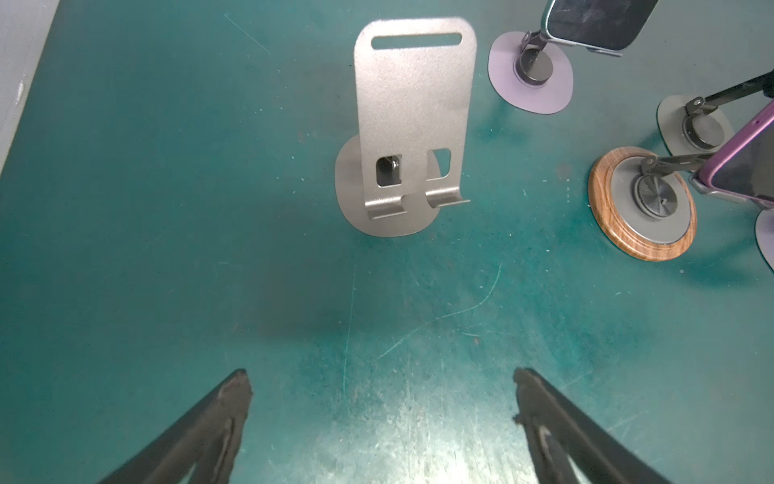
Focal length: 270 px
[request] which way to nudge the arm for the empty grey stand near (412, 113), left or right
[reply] right
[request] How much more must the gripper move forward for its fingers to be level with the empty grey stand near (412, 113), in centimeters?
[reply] 8.3 cm
